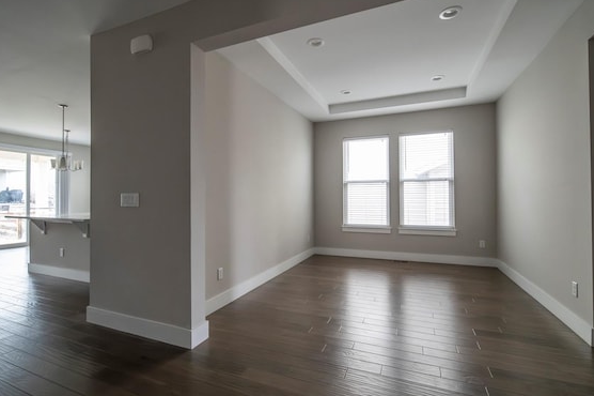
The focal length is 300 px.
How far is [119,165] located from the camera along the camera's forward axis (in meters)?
2.60

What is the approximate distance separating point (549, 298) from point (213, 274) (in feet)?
11.5

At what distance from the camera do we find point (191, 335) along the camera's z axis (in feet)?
7.59

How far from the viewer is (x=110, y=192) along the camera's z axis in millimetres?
2645

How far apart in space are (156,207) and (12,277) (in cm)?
379

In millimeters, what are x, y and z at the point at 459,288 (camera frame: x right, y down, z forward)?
(2076, 1155, 3906)

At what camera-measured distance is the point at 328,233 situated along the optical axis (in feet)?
20.1

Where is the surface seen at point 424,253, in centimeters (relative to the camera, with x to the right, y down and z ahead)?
(229, 99, 548)

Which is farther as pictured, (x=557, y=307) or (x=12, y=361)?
(x=557, y=307)

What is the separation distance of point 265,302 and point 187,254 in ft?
4.52

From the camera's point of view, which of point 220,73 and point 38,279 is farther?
point 38,279

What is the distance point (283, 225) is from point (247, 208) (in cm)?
116

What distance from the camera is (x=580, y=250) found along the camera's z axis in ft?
8.55

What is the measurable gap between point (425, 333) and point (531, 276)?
201 cm

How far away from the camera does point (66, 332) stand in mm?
2536

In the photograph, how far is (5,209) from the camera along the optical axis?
6.80 m

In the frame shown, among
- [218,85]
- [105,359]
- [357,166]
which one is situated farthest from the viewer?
[357,166]

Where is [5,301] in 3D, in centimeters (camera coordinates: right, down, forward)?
(-336, 119, 328)

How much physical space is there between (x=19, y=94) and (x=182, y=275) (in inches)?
178

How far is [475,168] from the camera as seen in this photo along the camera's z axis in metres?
5.20

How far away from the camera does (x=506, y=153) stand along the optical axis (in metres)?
4.52

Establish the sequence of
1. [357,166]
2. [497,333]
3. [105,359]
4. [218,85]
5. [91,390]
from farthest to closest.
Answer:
[357,166] > [218,85] > [497,333] > [105,359] > [91,390]

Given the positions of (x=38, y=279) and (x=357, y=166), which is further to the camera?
(x=357, y=166)
